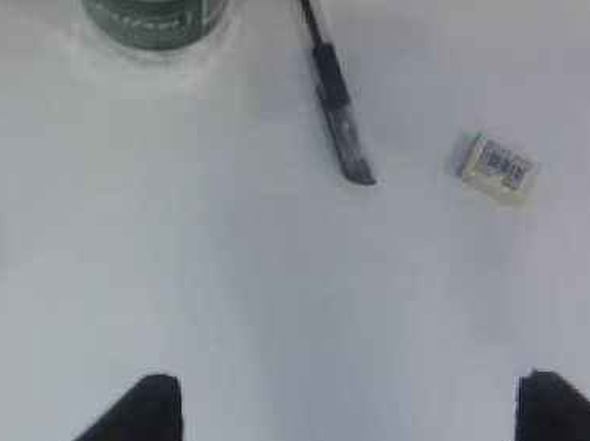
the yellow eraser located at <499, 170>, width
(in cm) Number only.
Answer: 3.3
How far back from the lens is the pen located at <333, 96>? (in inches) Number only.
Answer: 13.6
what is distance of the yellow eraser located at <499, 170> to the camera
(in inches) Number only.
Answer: 14.1
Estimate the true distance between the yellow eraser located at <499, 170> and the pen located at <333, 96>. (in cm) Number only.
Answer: 8.4
